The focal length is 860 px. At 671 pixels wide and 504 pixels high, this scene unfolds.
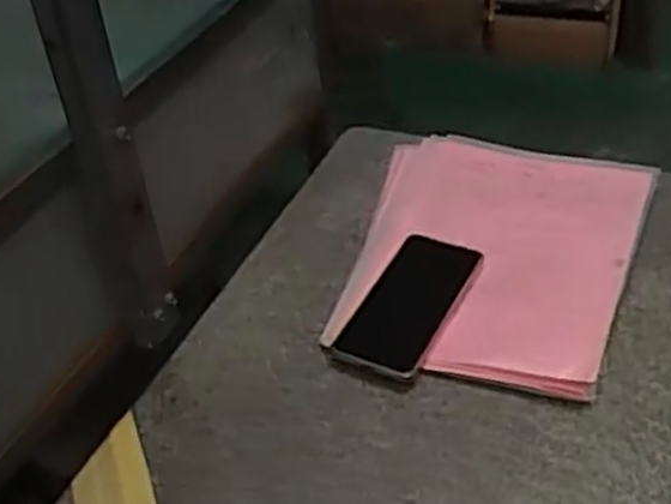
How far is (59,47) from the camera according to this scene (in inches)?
21.19

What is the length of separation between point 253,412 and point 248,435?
2.4cm

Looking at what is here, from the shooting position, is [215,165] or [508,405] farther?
[215,165]

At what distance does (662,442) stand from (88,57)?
0.494 m

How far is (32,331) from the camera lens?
1.902ft

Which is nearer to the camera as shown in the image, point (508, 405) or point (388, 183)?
point (508, 405)

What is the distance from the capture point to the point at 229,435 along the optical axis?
0.689 m

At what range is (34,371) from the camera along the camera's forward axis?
583 mm

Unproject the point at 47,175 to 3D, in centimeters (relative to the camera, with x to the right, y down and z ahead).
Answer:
(-19.2, -5.1, 57.3)

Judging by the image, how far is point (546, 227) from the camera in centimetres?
83.6

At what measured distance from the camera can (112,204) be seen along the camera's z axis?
618 mm

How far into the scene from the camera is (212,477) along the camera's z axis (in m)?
0.658

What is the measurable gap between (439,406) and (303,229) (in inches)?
10.38

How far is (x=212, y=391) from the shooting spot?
0.718 m

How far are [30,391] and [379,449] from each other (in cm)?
26.2

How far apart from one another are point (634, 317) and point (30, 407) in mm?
507

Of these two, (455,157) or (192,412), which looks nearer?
(192,412)

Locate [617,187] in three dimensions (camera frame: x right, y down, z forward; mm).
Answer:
(278, -63, 858)

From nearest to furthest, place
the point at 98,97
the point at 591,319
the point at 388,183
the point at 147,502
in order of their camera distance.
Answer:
the point at 98,97 → the point at 147,502 → the point at 591,319 → the point at 388,183

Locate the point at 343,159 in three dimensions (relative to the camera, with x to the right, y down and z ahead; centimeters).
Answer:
(0.9, -10.9, 101.2)

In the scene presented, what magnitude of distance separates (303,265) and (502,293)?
0.191 m

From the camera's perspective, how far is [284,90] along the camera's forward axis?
2.907 feet

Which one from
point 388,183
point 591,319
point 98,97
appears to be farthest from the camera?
point 388,183
